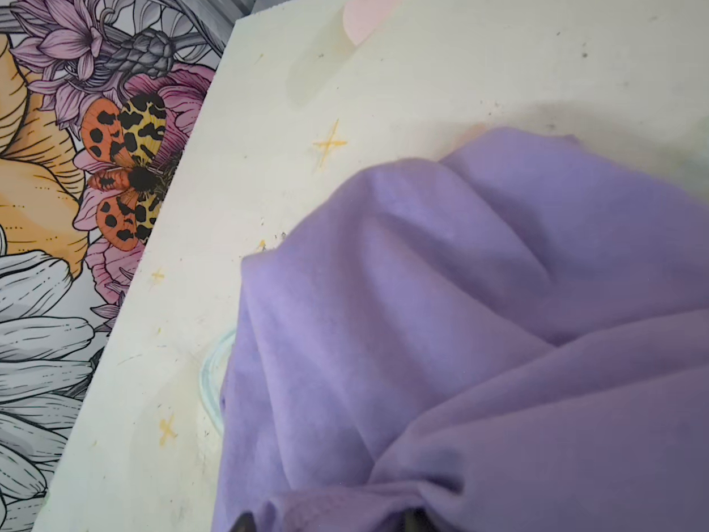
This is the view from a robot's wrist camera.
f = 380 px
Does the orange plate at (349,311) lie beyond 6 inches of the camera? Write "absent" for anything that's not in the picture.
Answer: absent
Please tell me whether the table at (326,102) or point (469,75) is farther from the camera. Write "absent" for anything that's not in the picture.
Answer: Between the table at (326,102) and point (469,75), the object deeper in the scene is the table at (326,102).
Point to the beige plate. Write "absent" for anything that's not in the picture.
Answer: absent
